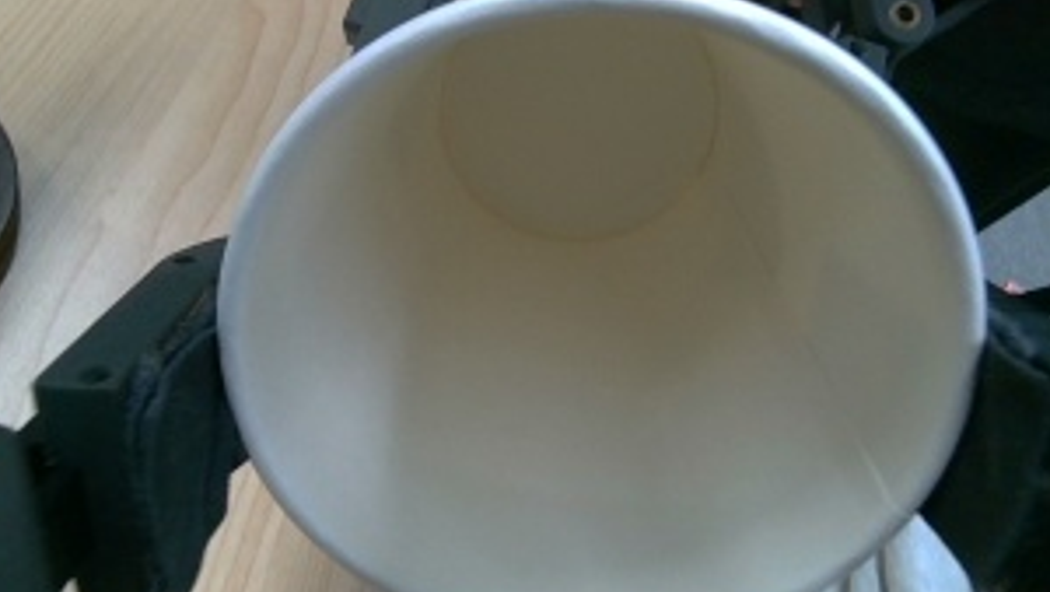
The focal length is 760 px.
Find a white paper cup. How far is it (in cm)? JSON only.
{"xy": [600, 313], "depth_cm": 12.4}
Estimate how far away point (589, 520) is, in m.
0.093
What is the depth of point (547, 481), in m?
0.096
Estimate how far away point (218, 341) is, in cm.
7.7
